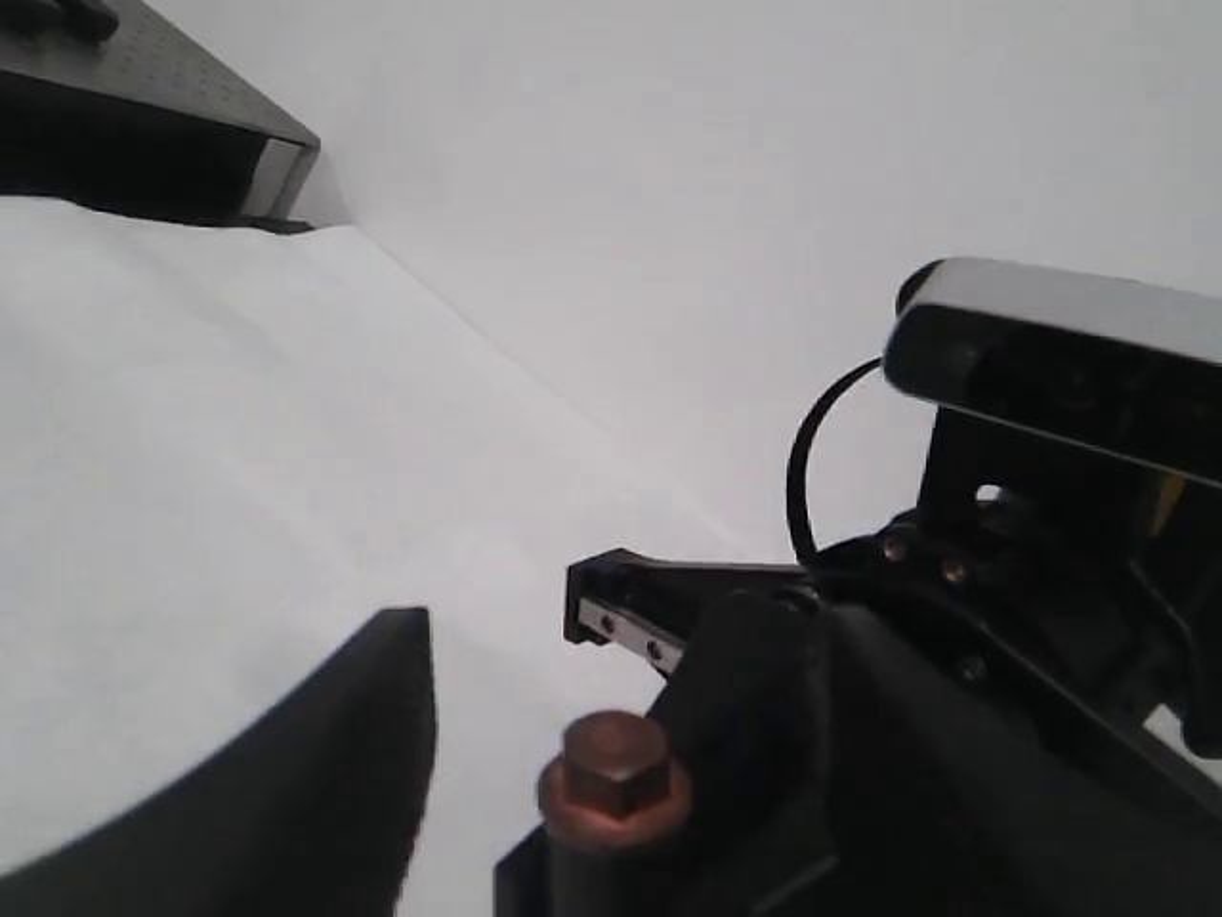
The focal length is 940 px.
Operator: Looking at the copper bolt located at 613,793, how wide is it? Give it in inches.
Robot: ~0.8 in.
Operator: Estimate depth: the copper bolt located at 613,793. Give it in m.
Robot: ~0.118 m.
